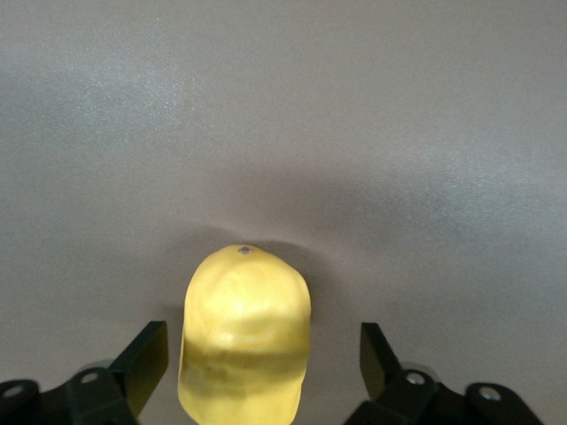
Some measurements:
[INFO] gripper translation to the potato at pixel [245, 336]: left by 0.4 cm / up by 2.1 cm / back by 3.6 cm
